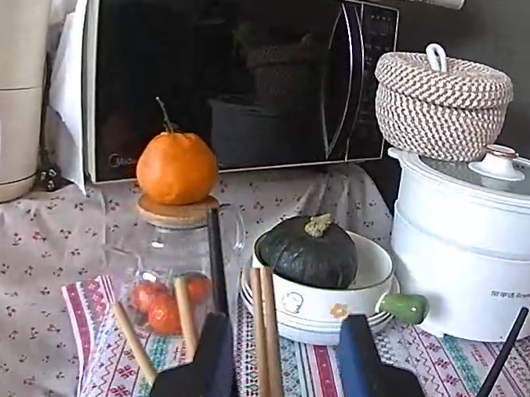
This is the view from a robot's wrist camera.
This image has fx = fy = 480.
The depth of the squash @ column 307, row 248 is 46.6cm.
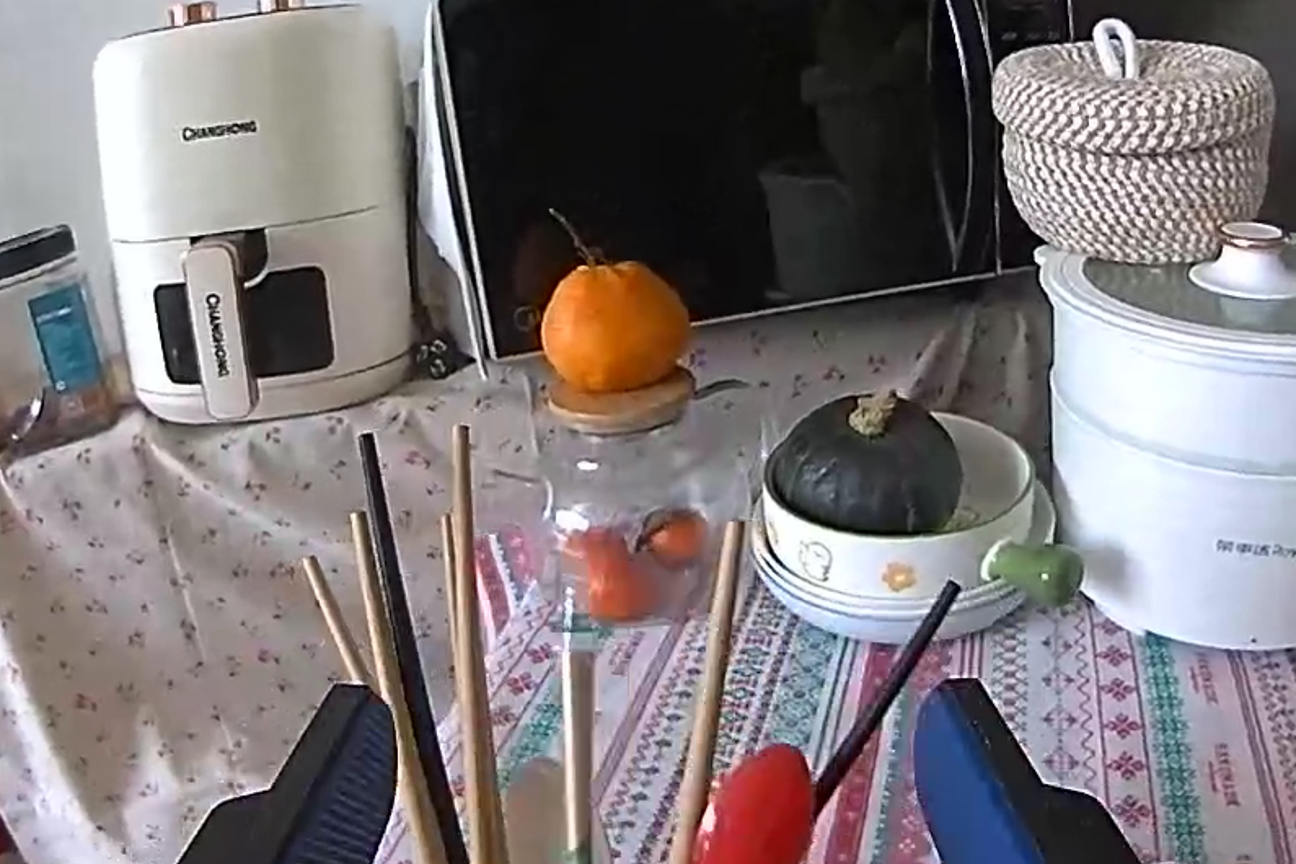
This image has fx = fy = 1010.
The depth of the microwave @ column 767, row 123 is 63.4cm.
